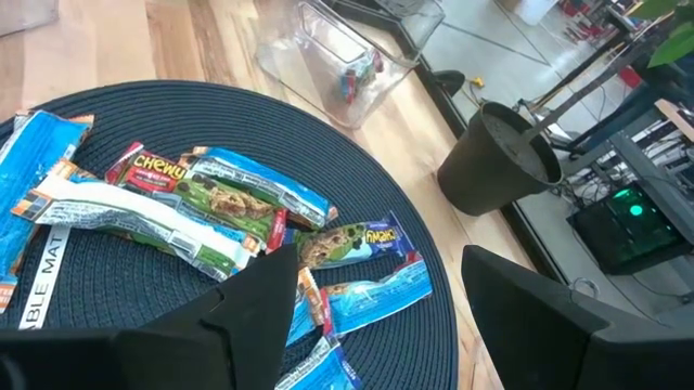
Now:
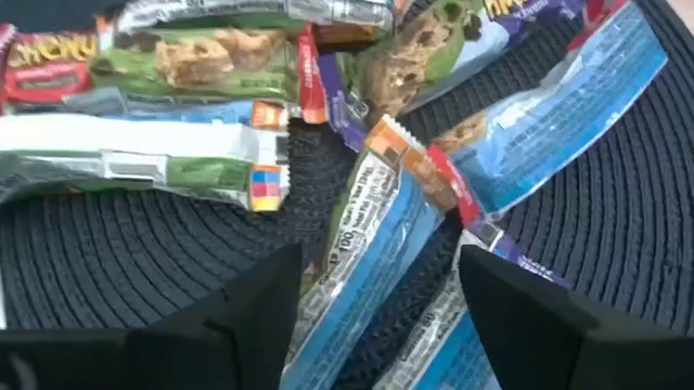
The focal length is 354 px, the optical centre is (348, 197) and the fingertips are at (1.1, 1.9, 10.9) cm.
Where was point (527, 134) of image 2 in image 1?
[364, 300]
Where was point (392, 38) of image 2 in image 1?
[321, 233]
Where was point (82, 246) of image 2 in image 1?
[116, 269]
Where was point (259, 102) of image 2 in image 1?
[249, 235]
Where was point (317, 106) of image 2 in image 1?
[273, 248]
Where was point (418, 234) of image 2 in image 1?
[301, 329]
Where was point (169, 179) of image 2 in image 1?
[197, 255]
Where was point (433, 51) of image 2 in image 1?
[337, 246]
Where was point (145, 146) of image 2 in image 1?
[194, 235]
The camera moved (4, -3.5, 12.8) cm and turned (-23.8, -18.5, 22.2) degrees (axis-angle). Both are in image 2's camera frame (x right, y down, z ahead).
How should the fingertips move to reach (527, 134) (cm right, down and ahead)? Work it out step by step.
Same point in image 1: (364, 300)
Lens distortion: small
Without the rotation = (364, 300) rotated by (23.8, 18.5, -22.2) degrees = (493, 117)
Shift in x = 493 - 527 = -34 px
Pixels from centre = 493 - 348 = 145 px
Depth = (focal length · move right - pixels from centre · move ahead) / shift = (354 · 4 - 145 · 12.8) / (-34) = (1416 - 1856) / (-34) = -440 / (-34) = 12.9 cm
Right of the camera = (x - centre x) · depth / focal length = (527 - 348) · 12.9 / 354 = 6.5 cm
Down from the camera = (y - centre y) · depth / focal length = (134 - 197) · 12.9 / 354 = -2.3 cm
From the fingertips = (right, down, depth) - fingertips = (6.5, -2.3, 12.9) - (1.1, 1.9, 10.9) = (5.4, -4.2, 2.0) cm
Is that point where the fingertips would close? no
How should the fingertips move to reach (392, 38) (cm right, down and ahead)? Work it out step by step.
Same point in image 1: (321, 233)
Lens distortion: small
Without the rotation = (321, 233) rotated by (23.8, 18.5, -22.2) degrees = (424, 68)
Shift in x = 424 - 392 = 32 px
Pixels from centre = 424 - 348 = 76 px
Depth = (focal length · move right - pixels from centre · move ahead) / shift = (354 · 4 - 76 · 12.8) / 32 = (1416 - 972.8) / 32 = 443.2 / 32 = 13.8 cm
Right of the camera = (x - centre x) · depth / focal length = (392 - 348) · 13.8 / 354 = 1.7 cm
Down from the camera = (y - centre y) · depth / focal length = (38 - 197) · 13.8 / 354 = -6.2 cm
From the fingertips = (right, down, depth) - fingertips = (1.7, -6.2, 13.8) - (1.1, 1.9, 10.9) = (0.6, -8.1, 2.9) cm
Is that point where the fingertips would close? no
